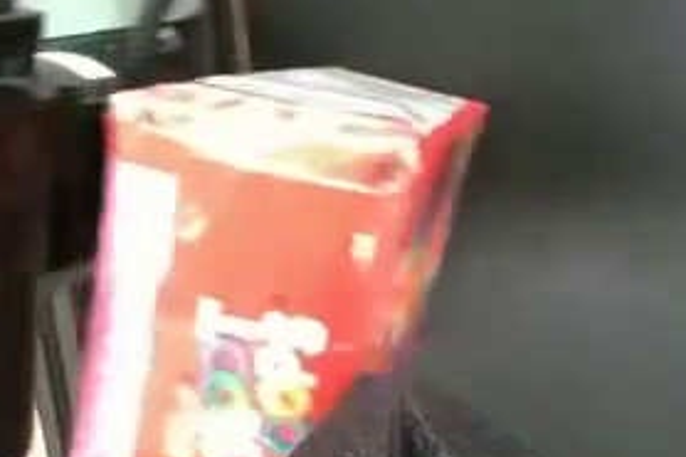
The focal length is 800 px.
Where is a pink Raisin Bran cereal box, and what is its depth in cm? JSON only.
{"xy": [282, 174], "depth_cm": 11.1}
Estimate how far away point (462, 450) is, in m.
0.080
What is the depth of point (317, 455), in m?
0.078
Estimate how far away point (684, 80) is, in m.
0.194
